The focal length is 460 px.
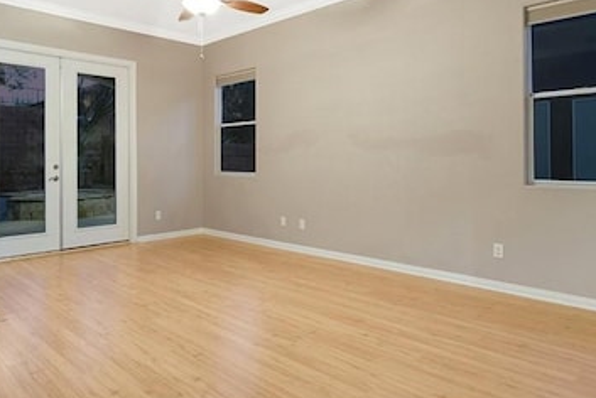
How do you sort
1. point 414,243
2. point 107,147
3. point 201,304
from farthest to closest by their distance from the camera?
1. point 107,147
2. point 414,243
3. point 201,304

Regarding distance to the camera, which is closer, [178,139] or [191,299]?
[191,299]

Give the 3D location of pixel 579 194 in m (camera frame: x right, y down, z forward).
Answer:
(2.13, -0.06, 3.78)

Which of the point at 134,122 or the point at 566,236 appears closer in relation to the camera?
the point at 566,236

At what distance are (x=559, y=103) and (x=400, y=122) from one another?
134cm

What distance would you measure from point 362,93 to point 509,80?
1.46 meters

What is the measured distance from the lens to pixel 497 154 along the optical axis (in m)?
4.14

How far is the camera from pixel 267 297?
3.92 m

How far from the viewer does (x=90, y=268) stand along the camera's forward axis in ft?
15.3

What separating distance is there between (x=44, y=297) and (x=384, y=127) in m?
3.58

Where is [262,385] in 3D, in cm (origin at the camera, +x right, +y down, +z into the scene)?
(-20, 94, 244)

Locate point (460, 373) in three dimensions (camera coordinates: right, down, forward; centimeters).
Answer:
(85, 92, 269)

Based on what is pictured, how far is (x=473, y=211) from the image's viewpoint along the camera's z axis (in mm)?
4314

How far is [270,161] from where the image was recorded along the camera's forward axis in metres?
5.99

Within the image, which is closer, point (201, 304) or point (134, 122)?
point (201, 304)

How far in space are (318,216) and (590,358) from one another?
3030 millimetres

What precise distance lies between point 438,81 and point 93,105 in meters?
4.15

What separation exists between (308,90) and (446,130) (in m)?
1.80

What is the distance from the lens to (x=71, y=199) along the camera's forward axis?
5449 millimetres

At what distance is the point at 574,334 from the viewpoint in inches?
131

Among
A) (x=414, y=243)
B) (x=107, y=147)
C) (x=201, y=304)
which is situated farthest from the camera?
(x=107, y=147)

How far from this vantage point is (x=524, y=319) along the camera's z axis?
3577 mm

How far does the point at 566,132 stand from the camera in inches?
156
